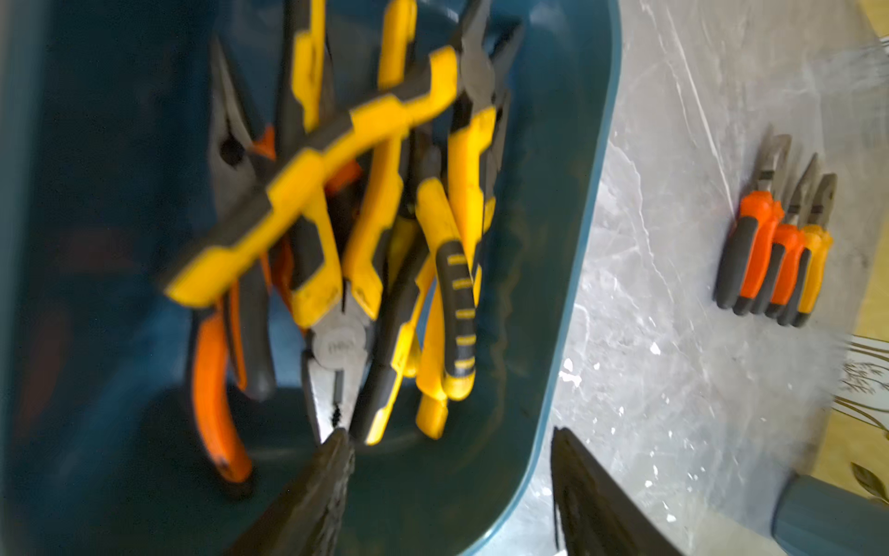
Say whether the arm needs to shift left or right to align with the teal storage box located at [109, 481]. left
